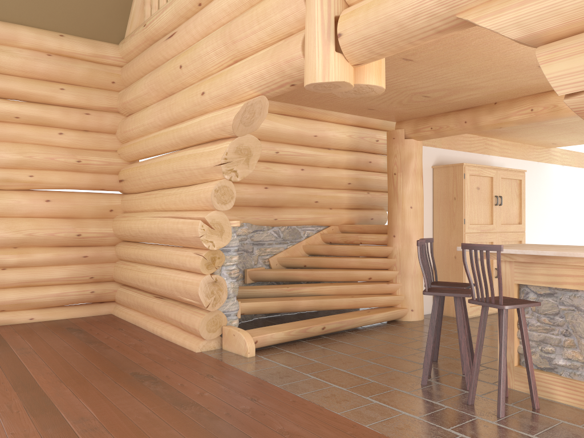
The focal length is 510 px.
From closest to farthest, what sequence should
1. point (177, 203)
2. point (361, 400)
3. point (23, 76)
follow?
point (361, 400), point (177, 203), point (23, 76)

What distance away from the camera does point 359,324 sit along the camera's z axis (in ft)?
22.7

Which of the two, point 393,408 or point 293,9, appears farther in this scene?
point 293,9

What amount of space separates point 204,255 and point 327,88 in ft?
8.47

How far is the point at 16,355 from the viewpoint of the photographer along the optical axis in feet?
18.6

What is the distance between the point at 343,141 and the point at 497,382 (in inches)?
195

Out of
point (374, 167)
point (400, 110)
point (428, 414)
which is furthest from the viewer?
point (374, 167)

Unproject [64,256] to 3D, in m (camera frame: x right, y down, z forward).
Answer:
(-3.50, 0.57, 7.78)

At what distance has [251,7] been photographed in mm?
5225

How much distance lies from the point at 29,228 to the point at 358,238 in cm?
499

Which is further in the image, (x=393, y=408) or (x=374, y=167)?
(x=374, y=167)

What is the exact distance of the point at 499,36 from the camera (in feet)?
13.8

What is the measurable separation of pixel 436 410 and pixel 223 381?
6.33 ft

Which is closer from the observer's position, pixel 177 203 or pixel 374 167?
pixel 177 203

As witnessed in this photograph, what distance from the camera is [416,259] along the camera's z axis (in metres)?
7.69

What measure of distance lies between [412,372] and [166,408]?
240cm

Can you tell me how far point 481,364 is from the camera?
5.31 metres

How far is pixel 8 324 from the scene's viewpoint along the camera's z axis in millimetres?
7333

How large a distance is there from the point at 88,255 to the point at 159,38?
3.51 meters

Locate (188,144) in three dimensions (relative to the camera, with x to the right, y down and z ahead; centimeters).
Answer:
(-130, -94, 636)

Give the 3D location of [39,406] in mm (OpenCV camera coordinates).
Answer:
(-2047, 1516, 4092)

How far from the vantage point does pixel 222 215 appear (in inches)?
233

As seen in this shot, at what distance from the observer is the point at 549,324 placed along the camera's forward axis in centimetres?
432
